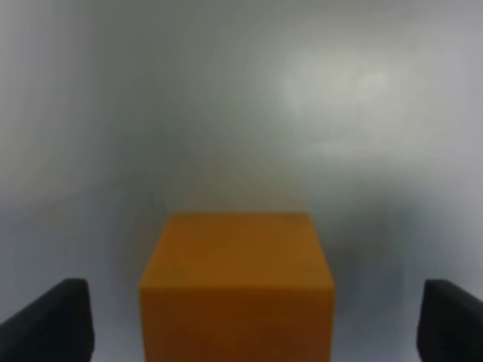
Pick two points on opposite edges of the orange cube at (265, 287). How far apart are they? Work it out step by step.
Real size ≈ 4.4 cm
Endpoints: (140, 287), (334, 287)
Apparent size = 334 − 140 = 194 px
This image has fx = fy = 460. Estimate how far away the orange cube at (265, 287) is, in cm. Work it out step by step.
Distance from the camera = focal length × real size ÷ apparent size = 460 × 4.4 ÷ 194 = 10.4 cm
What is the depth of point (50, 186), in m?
0.150
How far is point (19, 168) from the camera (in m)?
0.148
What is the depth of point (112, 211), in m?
0.152
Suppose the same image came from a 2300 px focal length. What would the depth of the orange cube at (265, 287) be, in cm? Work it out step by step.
Distance from the camera = focal length × real size ÷ apparent size = 2300 × 4.4 ÷ 194 = 52.2 cm
